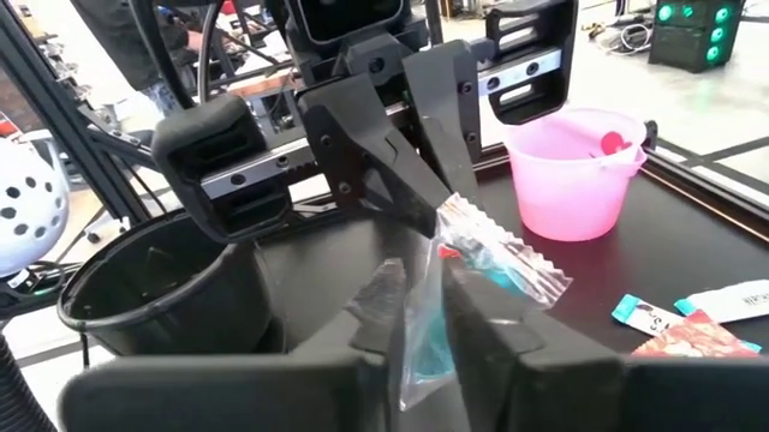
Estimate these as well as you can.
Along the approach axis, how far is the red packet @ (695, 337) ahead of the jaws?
Approximately 16.5 cm.
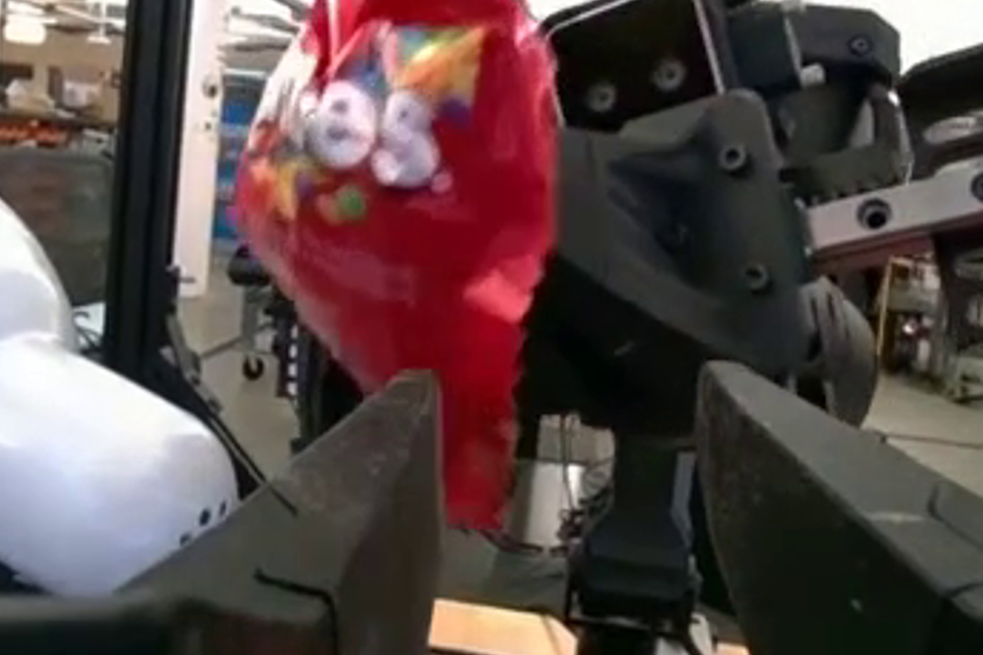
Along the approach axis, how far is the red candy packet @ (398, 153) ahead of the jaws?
Approximately 1.1 cm.
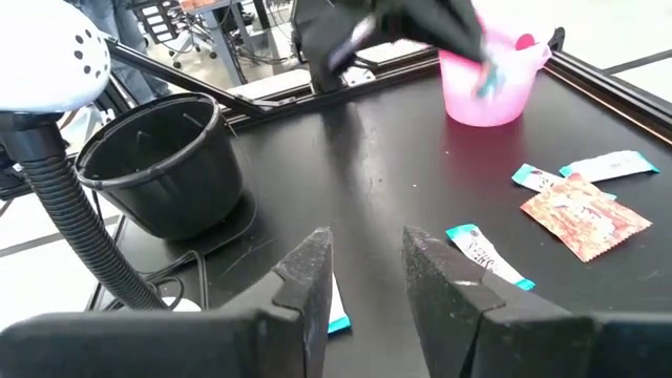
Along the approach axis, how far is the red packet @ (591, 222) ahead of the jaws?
Approximately 21.1 cm.
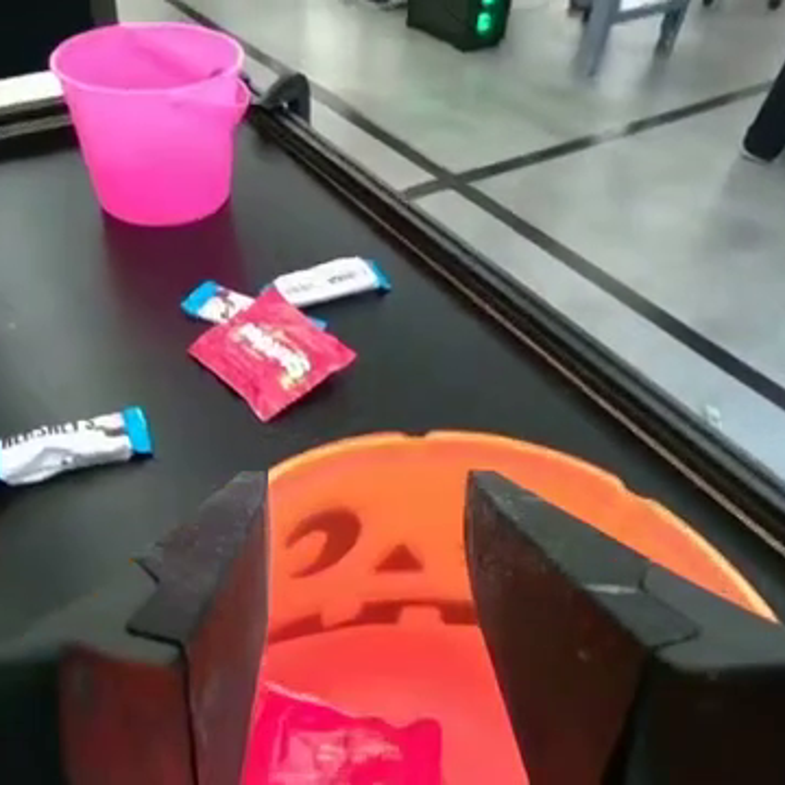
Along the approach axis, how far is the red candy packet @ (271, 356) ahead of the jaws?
Approximately 33.2 cm.
